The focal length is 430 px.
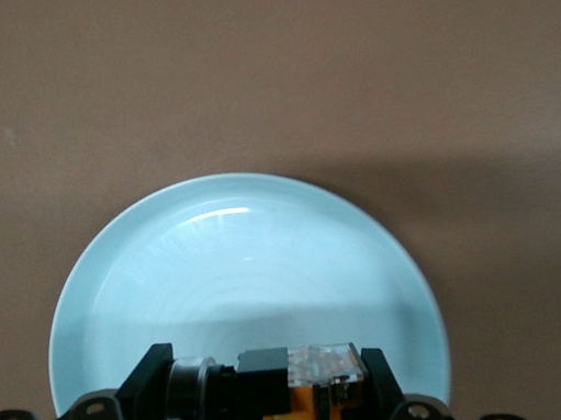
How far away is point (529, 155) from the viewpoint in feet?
0.629

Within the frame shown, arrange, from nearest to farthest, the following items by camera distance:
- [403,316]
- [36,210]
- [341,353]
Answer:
[341,353] → [403,316] → [36,210]

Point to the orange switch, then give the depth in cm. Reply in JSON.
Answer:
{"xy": [295, 406], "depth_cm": 12.6}

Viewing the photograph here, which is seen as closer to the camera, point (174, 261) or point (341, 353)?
point (341, 353)

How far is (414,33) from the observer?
0.193 metres

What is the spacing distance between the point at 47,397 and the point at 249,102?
18.2 cm

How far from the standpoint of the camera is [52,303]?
0.215 m

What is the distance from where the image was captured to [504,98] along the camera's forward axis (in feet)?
0.627

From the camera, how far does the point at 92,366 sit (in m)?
0.205

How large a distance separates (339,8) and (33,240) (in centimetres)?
18.6

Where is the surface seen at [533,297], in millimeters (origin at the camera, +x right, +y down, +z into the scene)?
(120, 42, 196)

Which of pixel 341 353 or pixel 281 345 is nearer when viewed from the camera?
pixel 341 353

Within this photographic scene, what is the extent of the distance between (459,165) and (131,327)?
0.174 m

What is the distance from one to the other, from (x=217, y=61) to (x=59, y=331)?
0.144 meters

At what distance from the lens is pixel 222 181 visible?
0.187 m

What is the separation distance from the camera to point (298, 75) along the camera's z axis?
198mm

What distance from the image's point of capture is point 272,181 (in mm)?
185

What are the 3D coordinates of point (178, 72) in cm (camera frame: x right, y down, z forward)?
(-4.8, -6.5, 20.2)
